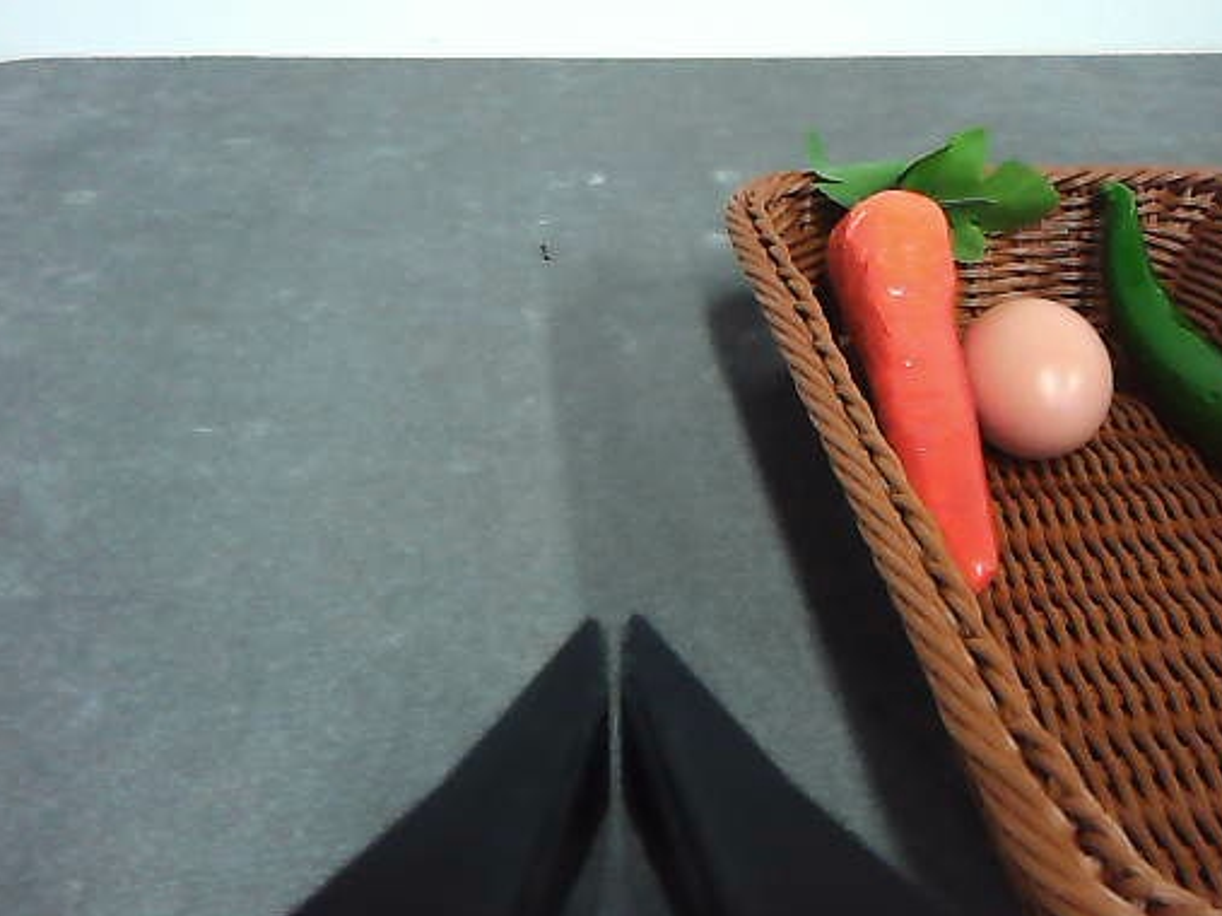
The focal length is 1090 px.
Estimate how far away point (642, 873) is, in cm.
23.0
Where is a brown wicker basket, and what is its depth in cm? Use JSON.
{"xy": [1153, 690], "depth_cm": 26.0}
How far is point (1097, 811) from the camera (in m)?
0.17
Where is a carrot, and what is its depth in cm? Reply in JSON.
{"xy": [890, 249], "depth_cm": 33.6}
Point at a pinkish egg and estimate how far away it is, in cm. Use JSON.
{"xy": [1040, 370], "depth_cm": 31.6}
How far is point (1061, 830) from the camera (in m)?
0.17
